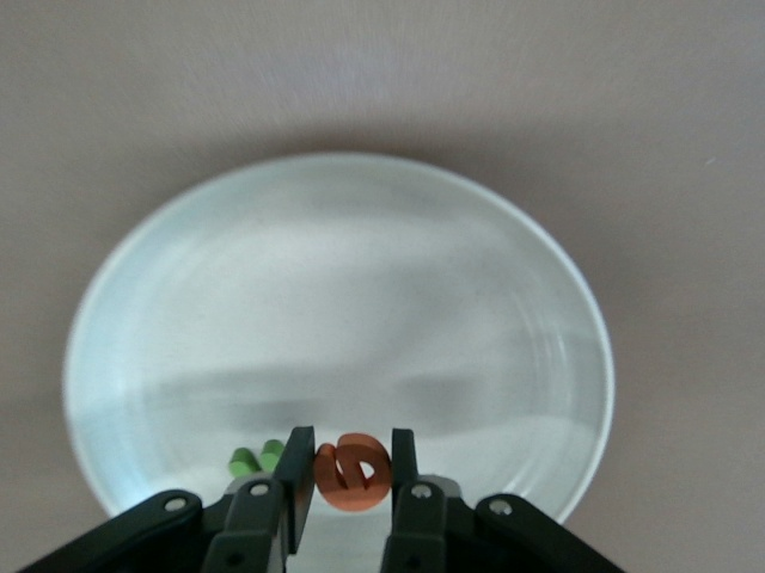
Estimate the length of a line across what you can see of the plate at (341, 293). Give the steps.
Actual size ~ 18.4 cm
Opposite edges: (71, 332), (608, 339)
Size in the image = sqrt((608 - 71)**2 + (339 - 332)**2) = 537 px
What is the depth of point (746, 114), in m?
0.165
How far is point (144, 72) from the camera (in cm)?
15.3
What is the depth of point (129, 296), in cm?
15.9
